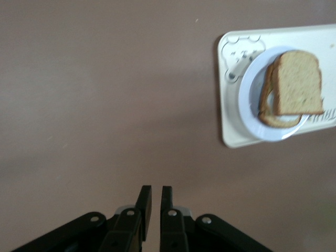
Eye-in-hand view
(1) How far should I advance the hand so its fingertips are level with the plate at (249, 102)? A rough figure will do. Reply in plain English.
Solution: 33 cm or so.
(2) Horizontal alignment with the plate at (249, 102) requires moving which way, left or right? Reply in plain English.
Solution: My answer: right.
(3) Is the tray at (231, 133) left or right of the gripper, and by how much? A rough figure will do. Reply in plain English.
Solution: Just about 16 cm to the right.
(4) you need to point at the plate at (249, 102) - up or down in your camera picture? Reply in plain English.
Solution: In the picture, up.
